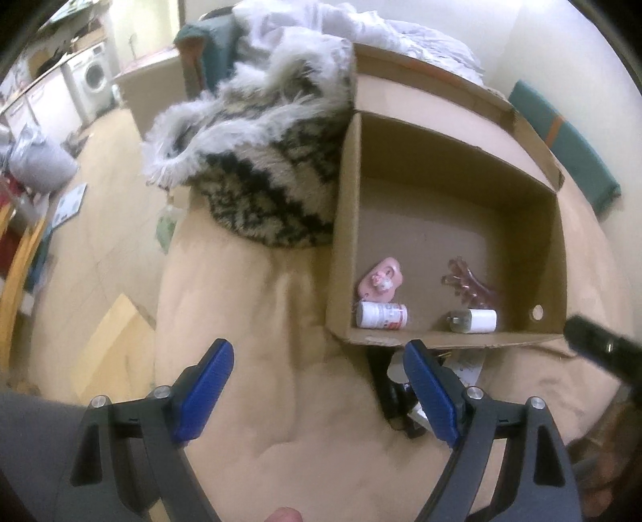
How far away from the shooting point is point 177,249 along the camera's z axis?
0.269 metres

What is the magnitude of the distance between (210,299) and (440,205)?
29.7 cm

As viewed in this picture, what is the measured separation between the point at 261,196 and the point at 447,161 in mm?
201

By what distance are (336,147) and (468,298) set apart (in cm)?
23.7

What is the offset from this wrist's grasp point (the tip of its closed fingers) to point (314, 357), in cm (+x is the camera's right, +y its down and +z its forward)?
(-0.3, 4.5, 9.5)

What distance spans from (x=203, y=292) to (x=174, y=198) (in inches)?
31.08

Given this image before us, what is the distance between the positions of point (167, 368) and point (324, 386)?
158 millimetres

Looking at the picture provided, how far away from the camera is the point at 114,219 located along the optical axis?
2.653ft

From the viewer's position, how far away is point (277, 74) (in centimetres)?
22.1

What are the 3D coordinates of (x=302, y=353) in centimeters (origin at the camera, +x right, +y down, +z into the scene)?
(-1.5, 7.7, 22.6)

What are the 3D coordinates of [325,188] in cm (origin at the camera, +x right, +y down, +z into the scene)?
(0.8, -8.7, 24.6)

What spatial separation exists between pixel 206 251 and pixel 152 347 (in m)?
0.446

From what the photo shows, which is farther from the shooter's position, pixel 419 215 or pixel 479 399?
pixel 419 215

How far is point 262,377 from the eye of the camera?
0.211 m

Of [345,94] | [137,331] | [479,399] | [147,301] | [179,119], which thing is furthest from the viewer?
[147,301]

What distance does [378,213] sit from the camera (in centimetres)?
27.3

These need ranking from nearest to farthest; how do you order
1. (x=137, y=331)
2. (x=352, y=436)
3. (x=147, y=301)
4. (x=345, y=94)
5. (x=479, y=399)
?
(x=479, y=399)
(x=352, y=436)
(x=345, y=94)
(x=137, y=331)
(x=147, y=301)

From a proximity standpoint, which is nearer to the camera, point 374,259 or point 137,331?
point 374,259

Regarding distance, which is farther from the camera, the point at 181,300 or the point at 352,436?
the point at 181,300

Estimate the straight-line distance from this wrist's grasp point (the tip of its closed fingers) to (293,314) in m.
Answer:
0.115

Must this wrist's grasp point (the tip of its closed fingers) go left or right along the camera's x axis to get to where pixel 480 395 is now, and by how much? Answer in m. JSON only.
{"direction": "right", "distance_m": 0.056}

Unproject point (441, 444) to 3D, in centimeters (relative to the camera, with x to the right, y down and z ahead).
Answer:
(13.0, 18.1, 19.2)

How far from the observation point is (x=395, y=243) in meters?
0.269

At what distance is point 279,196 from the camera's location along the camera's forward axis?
243 mm

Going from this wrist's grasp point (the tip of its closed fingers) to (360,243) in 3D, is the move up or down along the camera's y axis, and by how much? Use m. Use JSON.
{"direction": "up", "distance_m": 0.067}

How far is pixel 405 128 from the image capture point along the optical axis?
181mm

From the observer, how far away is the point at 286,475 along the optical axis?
0.169m
